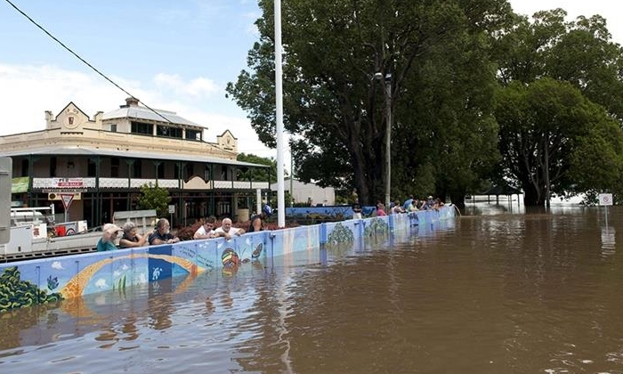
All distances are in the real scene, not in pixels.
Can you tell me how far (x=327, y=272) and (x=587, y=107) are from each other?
51.8 m

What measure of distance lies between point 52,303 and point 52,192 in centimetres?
2774

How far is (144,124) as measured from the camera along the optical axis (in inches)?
1838

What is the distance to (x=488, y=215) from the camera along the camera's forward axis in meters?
41.8

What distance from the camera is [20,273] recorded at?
8211mm

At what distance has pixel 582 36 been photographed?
56188 mm

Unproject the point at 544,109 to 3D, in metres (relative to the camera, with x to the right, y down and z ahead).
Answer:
(24.10, -8.07, 53.34)

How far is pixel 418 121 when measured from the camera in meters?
40.5

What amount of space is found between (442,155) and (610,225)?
18.5 meters

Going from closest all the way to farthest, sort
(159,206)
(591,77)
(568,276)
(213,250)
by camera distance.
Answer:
(568,276) < (213,250) < (159,206) < (591,77)

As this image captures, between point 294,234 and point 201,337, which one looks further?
point 294,234

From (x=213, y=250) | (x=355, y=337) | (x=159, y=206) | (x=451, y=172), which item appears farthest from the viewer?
(x=451, y=172)

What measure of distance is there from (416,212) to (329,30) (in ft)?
44.1

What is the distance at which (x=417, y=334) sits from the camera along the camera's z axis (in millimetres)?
6469

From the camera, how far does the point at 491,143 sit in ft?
147

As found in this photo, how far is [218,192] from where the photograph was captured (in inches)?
1924

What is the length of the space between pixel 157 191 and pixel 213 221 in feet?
60.1

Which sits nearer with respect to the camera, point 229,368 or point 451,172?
point 229,368

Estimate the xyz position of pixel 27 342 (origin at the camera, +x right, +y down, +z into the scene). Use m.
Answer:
(-3.56, 1.94, 6.45)

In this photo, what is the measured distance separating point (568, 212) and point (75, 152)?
39.3 metres

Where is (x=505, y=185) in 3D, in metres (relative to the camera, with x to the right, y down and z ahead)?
(25.42, -0.17, 67.31)

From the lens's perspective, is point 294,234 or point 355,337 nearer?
point 355,337

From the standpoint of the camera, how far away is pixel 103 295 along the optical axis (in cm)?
934
